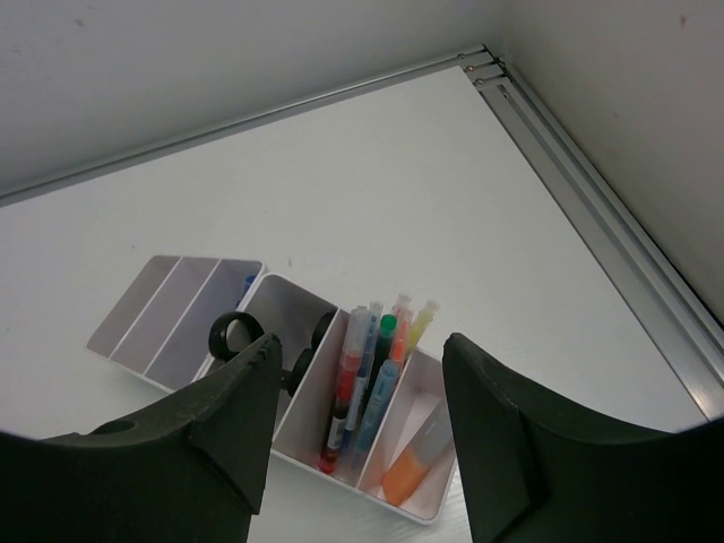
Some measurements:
Work out how much farther point 645,123 lies from the camera than point 188,414 does.
13.3 inches.

Point 36,347 or point 488,401, which one's closer?
Point 488,401.

What's the spatial distance between point 399,148 and point 645,123?
9.6 inches.

For this image, determine the depth of point 639,89.
16.2 inches.

Tell me how far into the scene point 399,148 sits, measured from the camera.
19.8 inches.

